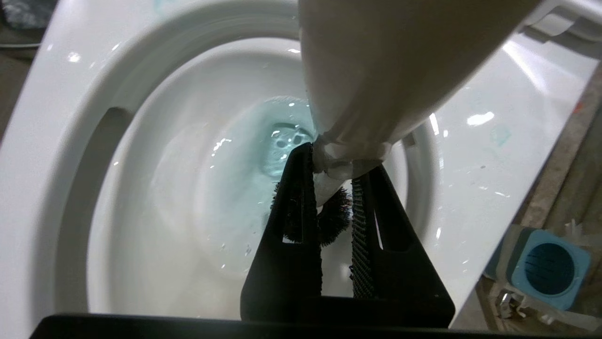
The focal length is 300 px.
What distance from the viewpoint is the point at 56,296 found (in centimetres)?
23.7

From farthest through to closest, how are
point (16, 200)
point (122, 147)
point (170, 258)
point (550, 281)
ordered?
point (550, 281) > point (170, 258) > point (122, 147) > point (16, 200)

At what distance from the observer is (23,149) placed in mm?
212

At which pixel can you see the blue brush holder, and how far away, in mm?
(550,265), 468 mm

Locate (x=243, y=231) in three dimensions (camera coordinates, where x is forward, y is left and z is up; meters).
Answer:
(0.373, 0.073, -0.076)

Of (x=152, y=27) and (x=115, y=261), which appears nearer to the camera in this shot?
(x=152, y=27)

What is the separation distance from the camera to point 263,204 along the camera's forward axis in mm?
389

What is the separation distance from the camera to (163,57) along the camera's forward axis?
25.9 cm

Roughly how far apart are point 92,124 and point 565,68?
0.363 metres

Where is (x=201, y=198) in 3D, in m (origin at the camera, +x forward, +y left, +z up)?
(0.360, 0.120, -0.034)

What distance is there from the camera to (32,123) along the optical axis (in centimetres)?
21.3

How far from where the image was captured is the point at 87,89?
0.217m

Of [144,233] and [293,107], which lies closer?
[144,233]

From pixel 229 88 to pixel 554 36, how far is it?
288 millimetres

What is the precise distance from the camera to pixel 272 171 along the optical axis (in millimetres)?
406

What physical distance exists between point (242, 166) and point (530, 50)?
0.308 metres

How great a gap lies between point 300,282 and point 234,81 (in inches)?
11.37

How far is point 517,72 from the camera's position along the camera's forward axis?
8.76 inches
